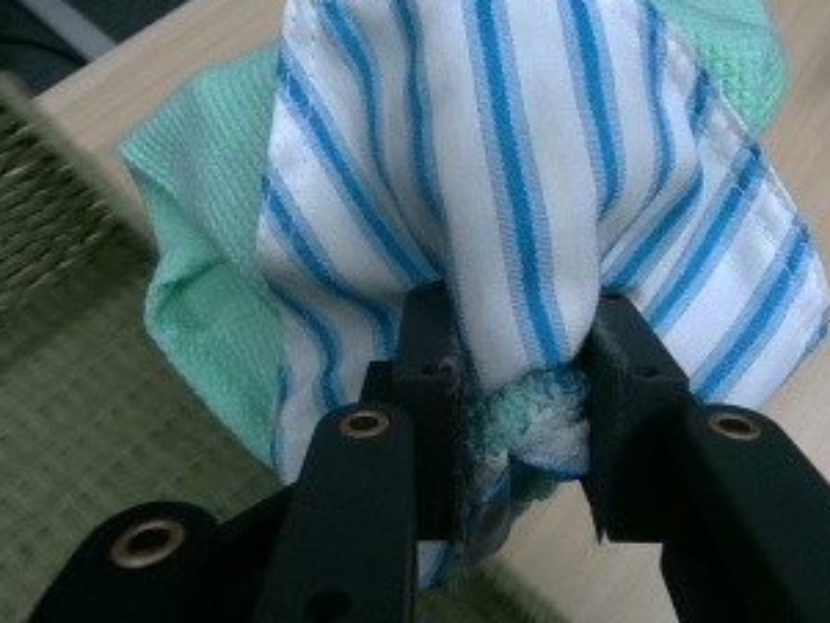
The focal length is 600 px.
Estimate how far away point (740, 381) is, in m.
0.106
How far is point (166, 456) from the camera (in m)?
0.286
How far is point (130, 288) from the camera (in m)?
0.326
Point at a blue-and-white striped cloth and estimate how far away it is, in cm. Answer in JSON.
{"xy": [514, 152], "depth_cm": 8.8}
